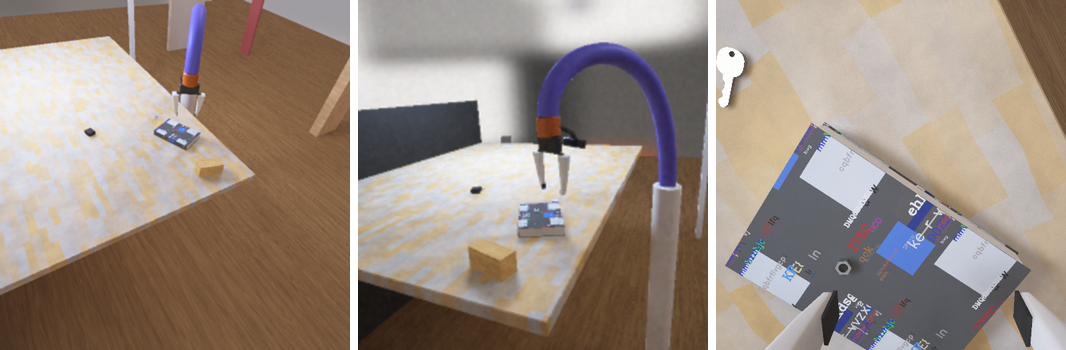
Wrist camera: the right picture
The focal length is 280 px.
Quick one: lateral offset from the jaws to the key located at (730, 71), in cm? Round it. 13 centimetres to the left, more or less.
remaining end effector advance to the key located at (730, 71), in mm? About 90 millimetres along the axis.
